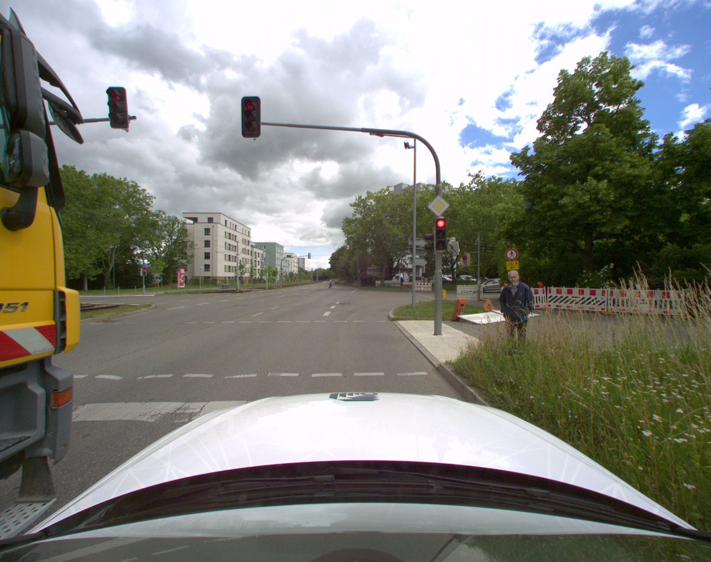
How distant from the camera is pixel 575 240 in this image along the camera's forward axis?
52.1 feet

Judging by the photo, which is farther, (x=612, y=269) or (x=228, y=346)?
(x=612, y=269)

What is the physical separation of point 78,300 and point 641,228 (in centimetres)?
2013

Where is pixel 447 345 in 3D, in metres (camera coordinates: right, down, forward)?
(2.05, 1.42, 6.73)

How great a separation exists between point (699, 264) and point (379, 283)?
38379mm

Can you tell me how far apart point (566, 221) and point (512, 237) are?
2664mm

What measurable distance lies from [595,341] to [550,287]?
15342 mm

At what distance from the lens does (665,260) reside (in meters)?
12.1

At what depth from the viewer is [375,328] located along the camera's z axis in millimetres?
9468

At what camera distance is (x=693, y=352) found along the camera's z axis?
339cm

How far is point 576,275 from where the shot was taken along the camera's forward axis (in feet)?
52.7

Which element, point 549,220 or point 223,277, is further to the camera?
point 223,277

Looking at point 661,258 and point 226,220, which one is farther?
point 226,220

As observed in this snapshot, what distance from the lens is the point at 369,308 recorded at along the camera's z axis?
15.2 m

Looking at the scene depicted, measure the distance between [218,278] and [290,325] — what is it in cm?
6890

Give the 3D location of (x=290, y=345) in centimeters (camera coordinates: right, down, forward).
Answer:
(-160, 154, 723)

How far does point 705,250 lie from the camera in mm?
10616

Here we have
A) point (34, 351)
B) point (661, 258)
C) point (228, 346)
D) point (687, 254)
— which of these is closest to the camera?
point (34, 351)

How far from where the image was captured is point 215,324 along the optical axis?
10371 mm

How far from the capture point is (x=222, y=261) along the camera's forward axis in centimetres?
7403

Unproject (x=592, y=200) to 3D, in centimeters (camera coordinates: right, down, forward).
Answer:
(964, -326, 1237)

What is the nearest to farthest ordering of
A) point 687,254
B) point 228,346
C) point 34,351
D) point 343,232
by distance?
point 34,351
point 228,346
point 687,254
point 343,232

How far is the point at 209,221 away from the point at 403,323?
74358mm
